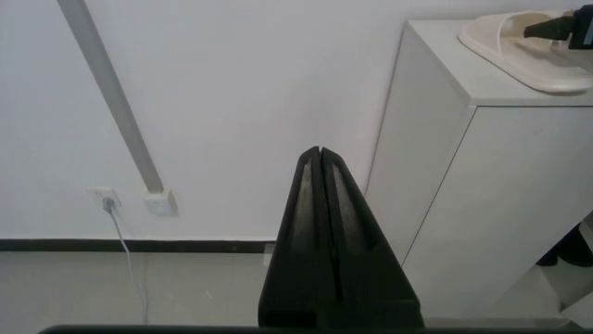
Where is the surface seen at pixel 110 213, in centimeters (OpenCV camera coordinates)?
(-50.3, 11.5, 82.0)

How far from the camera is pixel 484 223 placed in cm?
44.0

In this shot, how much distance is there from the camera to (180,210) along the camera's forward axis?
0.83m

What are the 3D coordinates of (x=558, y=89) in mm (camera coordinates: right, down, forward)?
(260, -81, 301)

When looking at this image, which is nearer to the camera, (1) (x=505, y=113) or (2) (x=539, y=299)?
(1) (x=505, y=113)

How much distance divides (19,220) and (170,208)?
47.3 centimetres

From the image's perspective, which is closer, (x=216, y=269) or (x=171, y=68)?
(x=171, y=68)

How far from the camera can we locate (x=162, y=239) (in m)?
0.93

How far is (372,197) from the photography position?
708mm

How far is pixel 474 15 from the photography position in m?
0.50

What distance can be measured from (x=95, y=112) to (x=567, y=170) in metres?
0.79

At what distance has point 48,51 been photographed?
0.53m

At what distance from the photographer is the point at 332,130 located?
0.65m

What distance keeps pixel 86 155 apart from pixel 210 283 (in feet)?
1.57

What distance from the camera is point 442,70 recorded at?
1.209ft

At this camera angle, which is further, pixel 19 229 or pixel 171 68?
pixel 19 229

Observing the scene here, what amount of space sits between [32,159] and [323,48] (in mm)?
712

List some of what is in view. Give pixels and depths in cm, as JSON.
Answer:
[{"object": "cabinet", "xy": [481, 186], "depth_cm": 38.3}]
